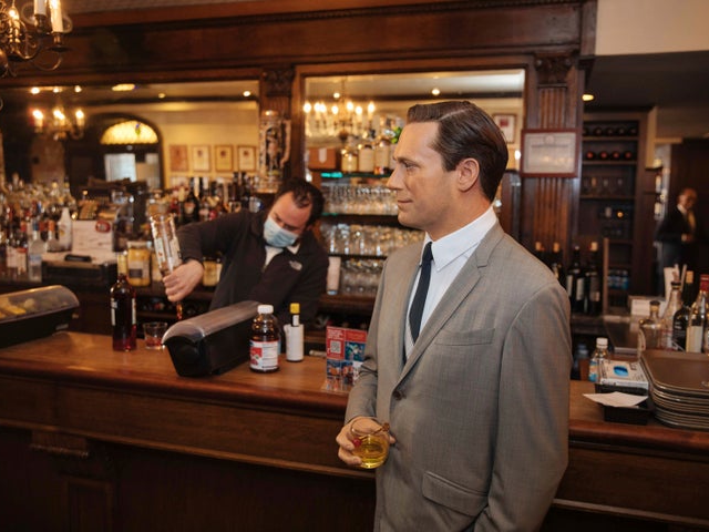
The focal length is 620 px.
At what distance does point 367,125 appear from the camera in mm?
5250

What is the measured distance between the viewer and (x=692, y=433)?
1620 millimetres

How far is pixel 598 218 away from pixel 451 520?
6722 mm

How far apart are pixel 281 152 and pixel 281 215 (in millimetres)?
1536

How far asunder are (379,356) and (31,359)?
1442mm

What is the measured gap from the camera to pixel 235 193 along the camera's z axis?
15.6ft

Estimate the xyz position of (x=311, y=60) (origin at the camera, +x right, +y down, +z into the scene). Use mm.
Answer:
(-302, -1453, 4363)

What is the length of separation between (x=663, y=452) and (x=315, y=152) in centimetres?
346

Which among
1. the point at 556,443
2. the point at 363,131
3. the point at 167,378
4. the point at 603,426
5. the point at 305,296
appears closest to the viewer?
the point at 556,443

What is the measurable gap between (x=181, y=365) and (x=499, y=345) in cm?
118

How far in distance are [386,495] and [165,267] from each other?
50.0 inches

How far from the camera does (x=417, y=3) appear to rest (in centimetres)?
407

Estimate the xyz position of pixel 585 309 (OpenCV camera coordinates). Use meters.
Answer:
(1.50, 0.28, 4.02)

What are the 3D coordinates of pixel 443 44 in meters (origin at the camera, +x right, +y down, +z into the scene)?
(0.59, -1.47, 4.10)

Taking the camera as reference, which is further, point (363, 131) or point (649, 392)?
point (363, 131)

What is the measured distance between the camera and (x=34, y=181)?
587cm

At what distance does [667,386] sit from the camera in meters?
1.66

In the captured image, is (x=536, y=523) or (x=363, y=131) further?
(x=363, y=131)

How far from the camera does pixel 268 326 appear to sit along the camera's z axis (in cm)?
219

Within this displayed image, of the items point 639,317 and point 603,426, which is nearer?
point 603,426

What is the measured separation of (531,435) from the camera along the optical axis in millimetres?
1294

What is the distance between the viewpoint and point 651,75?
5.02m

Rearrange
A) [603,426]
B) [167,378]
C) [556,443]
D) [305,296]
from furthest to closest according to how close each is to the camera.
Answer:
[305,296] → [167,378] → [603,426] → [556,443]
